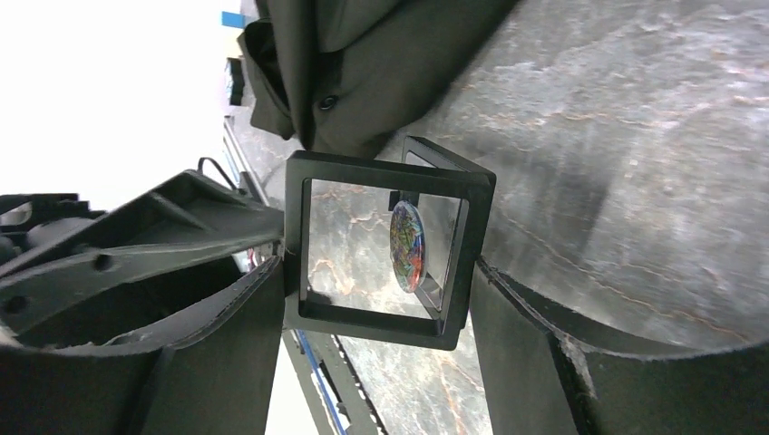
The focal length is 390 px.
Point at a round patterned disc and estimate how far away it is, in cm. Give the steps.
Pixel: (407, 230)
Edge pixels: (408, 202), (408, 292)
Size in the image = 292 - 202 = 90 px
Actual size ≈ 3.4 cm
Depth = focal length · actual size / size in the image = 390 · 3.4 / 90 = 14.7 cm
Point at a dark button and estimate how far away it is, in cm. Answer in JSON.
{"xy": [326, 104], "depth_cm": 27.7}
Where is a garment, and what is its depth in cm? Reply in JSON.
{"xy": [356, 62], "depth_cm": 24.6}
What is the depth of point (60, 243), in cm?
16.8
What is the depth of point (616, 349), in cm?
6.6
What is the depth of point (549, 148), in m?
0.154
